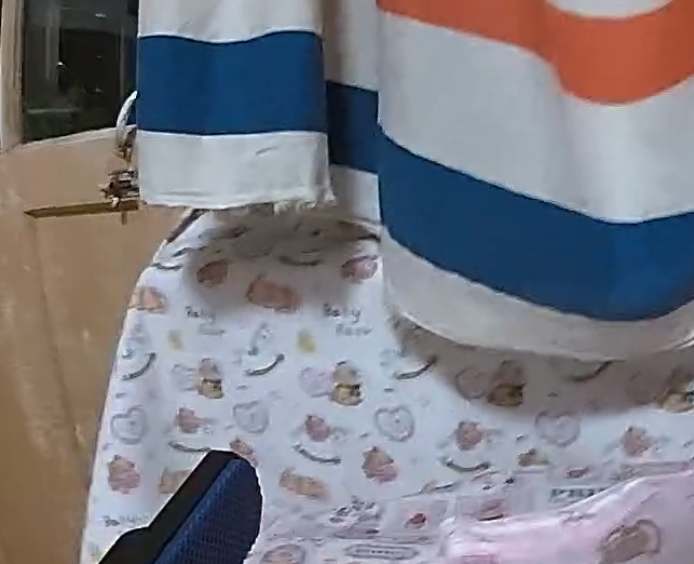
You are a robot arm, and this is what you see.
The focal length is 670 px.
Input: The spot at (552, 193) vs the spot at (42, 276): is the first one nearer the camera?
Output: Yes
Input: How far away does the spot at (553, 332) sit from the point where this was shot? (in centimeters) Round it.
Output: 38 centimeters
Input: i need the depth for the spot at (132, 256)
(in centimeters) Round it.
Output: 80 centimeters
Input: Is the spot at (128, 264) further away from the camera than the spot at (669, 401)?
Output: Yes
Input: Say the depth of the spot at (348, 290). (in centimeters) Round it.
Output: 50 centimeters
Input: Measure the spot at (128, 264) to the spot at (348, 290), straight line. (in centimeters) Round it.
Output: 41 centimeters
